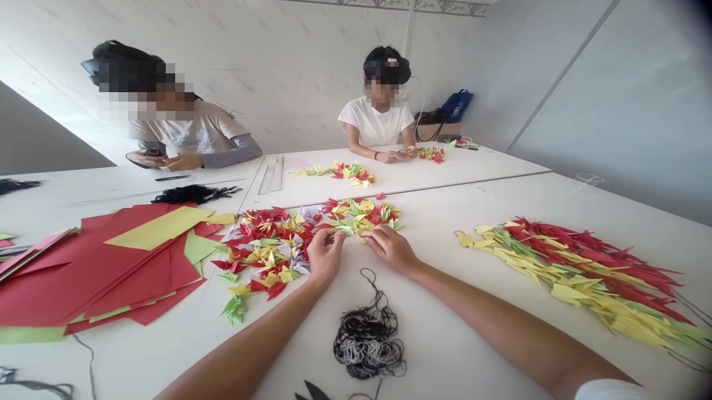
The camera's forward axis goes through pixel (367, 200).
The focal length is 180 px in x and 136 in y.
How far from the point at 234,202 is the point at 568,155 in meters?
1.65

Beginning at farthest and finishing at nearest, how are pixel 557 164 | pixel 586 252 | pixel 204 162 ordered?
pixel 557 164, pixel 204 162, pixel 586 252

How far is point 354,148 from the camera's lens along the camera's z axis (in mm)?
945

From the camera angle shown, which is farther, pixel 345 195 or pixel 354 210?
pixel 345 195

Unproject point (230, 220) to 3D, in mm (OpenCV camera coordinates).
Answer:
(-385, 75, 494)

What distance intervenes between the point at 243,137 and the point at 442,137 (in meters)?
1.13

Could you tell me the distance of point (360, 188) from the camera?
2.036 feet

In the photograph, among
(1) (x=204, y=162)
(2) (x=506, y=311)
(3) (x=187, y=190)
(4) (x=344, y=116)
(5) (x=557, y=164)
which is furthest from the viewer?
(5) (x=557, y=164)

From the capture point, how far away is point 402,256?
0.32 m

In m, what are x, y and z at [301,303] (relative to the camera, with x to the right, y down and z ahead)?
(-0.102, 0.211, 0.271)

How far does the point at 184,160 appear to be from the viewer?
68.6 centimetres

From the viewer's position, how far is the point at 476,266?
0.37m

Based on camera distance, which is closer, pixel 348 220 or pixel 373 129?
pixel 348 220

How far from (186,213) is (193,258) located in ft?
0.67

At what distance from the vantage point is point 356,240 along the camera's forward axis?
0.42 meters

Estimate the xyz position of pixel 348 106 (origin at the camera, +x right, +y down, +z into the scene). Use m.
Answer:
(-0.096, -0.643, 0.908)

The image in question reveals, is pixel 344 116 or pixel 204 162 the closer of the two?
pixel 204 162

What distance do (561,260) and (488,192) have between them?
33.6 cm

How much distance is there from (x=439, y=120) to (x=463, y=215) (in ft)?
6.08

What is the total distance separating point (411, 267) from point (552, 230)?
0.41 metres

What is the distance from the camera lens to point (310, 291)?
0.28 m

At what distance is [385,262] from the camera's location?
0.34m

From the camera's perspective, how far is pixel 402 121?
1020 millimetres
